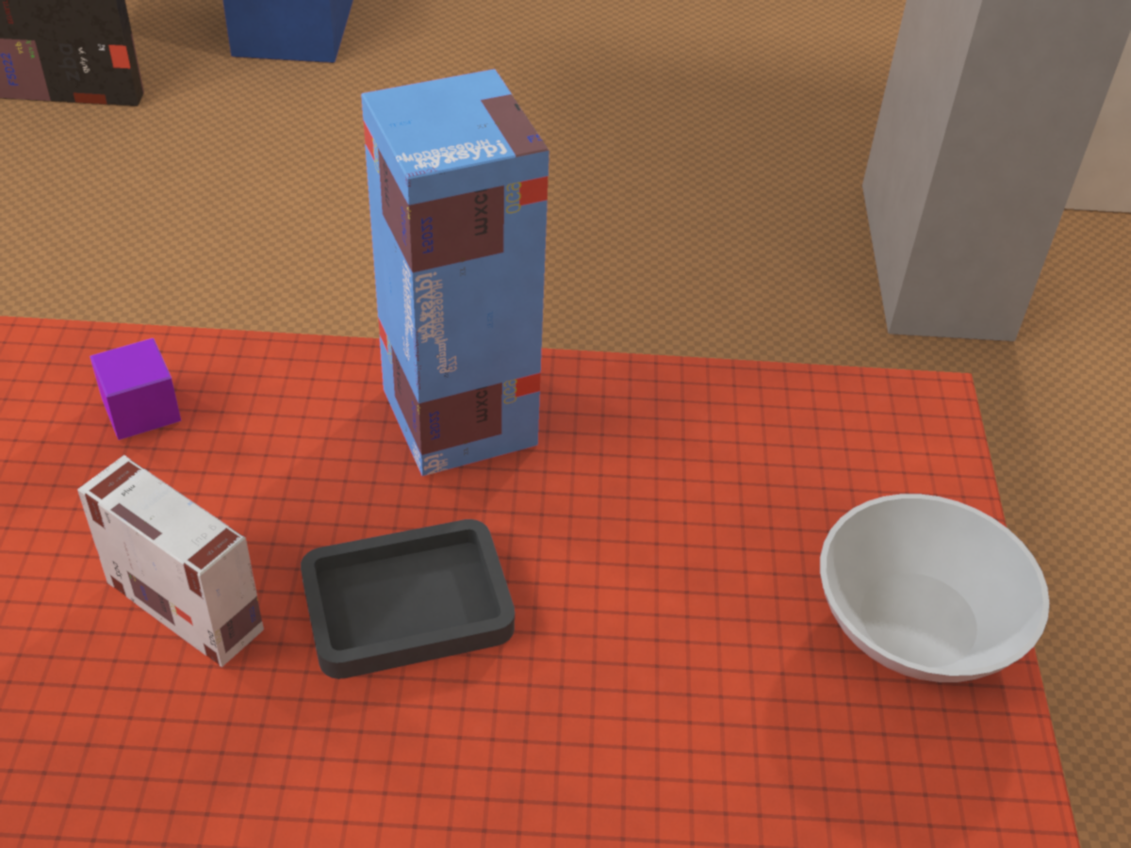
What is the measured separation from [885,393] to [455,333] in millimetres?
284

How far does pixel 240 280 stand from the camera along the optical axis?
6.584ft

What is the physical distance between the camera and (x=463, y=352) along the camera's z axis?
0.727 meters

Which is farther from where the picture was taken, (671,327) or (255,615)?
(671,327)

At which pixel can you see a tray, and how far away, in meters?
[406, 598], 0.720 meters

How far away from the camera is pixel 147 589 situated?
690 mm

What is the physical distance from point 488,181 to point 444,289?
65mm

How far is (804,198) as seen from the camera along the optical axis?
7.214ft

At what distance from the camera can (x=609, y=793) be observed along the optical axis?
0.650 meters

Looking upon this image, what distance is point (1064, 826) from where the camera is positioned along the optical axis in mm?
648

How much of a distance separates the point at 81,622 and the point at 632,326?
1.334 m

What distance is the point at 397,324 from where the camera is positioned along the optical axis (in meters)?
0.741

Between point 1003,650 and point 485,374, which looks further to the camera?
point 485,374

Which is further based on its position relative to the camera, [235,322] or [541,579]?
[235,322]

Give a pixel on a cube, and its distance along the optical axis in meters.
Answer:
(136, 388), 0.772 meters

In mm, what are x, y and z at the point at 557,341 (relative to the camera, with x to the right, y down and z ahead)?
(-11, -115, 1944)

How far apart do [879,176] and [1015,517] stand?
608mm

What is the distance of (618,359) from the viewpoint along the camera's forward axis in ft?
2.809

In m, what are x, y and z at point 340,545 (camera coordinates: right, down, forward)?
(-0.118, 0.064, 0.728)
